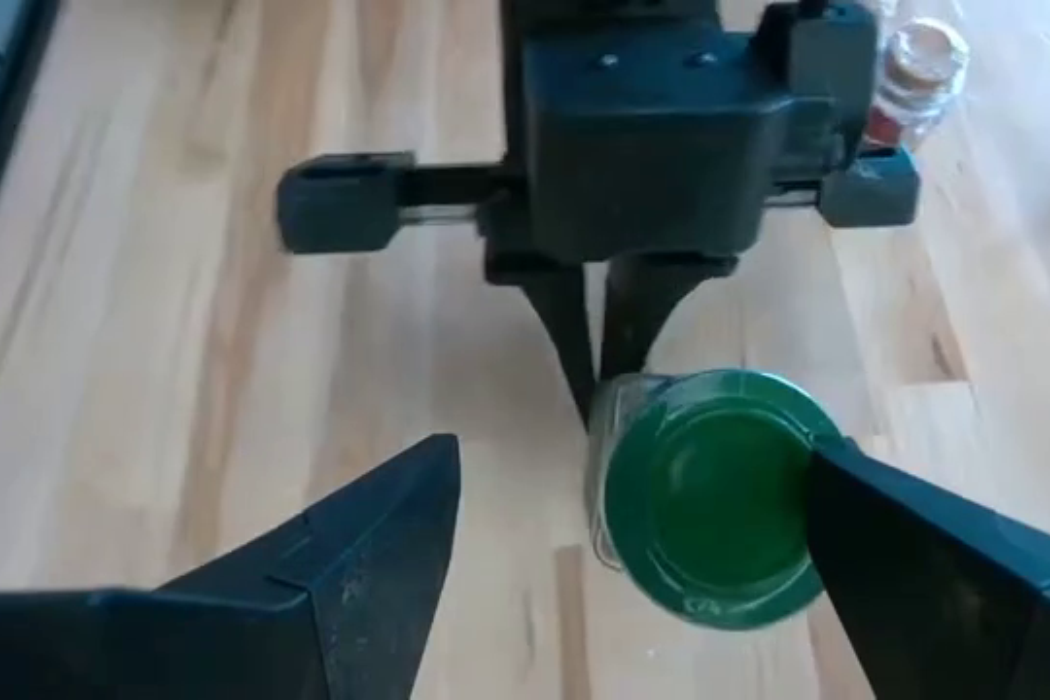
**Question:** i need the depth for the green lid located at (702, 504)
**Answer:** ~10.0cm

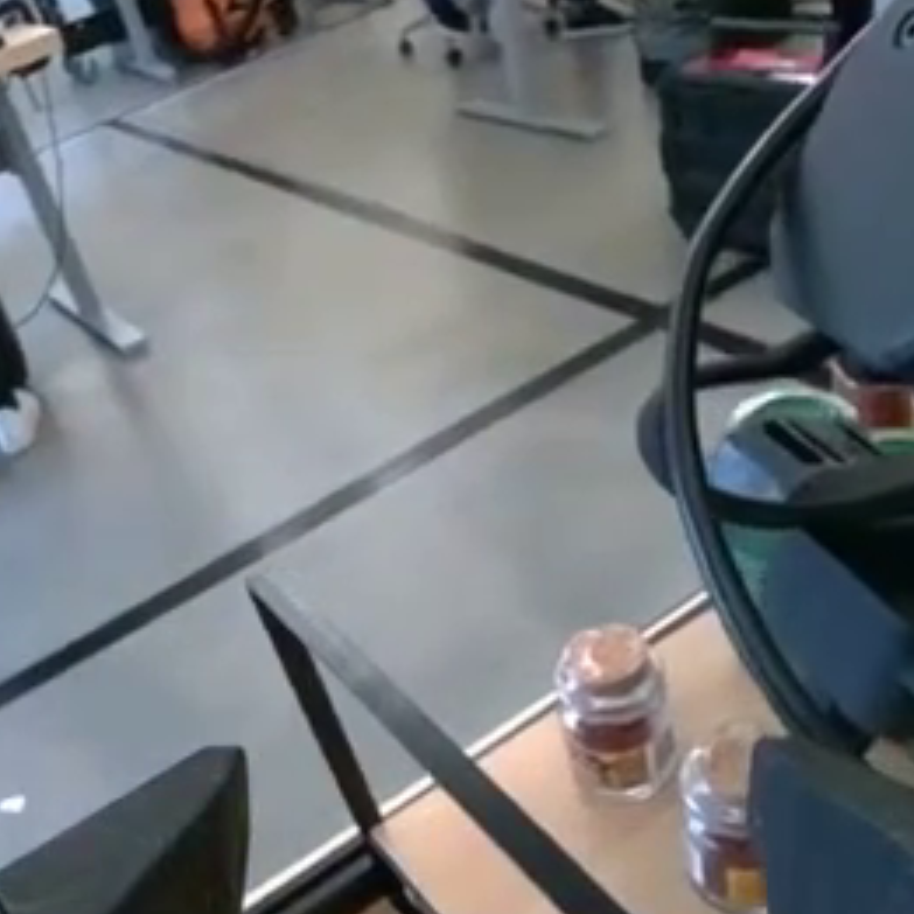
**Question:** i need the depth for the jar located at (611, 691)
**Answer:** ~39.9cm

